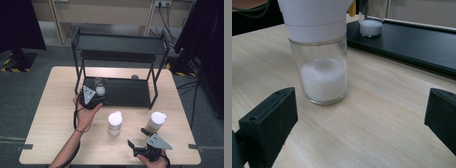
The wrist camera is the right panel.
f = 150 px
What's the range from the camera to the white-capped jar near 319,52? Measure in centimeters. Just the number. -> 14.4
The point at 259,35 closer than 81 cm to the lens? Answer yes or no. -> Yes
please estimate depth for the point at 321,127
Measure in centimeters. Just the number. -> 16.1
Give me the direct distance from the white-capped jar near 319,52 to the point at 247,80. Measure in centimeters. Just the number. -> 16.6
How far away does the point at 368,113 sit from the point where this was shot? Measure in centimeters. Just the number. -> 17.5
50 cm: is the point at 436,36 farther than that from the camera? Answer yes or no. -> No
